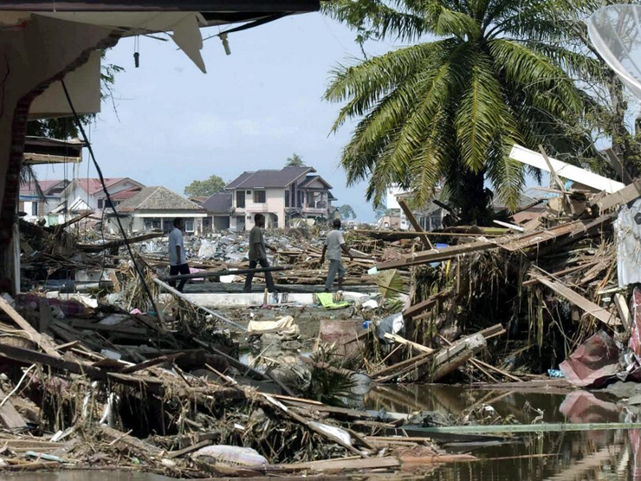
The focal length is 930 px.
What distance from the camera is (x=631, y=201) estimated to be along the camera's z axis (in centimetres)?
1341

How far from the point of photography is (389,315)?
53.3ft

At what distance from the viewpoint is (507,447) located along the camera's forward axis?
30.9 feet

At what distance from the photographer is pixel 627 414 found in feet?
37.3

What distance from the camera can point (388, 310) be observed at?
55.7 feet

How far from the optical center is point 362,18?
22413 mm

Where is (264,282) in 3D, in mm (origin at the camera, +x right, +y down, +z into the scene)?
(-1515, 1127, 25266)

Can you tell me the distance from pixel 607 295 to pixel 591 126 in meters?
11.3

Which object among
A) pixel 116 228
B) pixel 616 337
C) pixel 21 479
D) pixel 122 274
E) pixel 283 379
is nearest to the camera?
pixel 21 479

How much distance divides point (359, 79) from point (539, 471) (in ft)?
56.1

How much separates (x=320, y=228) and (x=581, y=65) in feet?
136

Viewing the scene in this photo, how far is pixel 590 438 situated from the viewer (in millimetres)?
9972

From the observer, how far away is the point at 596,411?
38.1 feet

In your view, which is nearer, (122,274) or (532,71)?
(122,274)

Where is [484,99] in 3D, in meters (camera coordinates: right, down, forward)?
(4.00, -3.44, 22.63)

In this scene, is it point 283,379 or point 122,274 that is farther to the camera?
point 122,274

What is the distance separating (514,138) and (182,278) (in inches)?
376

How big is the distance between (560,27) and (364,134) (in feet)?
19.2

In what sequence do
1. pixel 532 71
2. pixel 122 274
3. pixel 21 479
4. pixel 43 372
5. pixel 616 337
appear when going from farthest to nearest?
1. pixel 532 71
2. pixel 122 274
3. pixel 616 337
4. pixel 43 372
5. pixel 21 479

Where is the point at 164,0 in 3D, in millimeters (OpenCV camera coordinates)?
(-1447, -2220, 8632)

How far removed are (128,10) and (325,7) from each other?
1647 cm

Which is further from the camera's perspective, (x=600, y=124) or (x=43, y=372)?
(x=600, y=124)

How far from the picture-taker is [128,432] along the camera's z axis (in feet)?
26.0
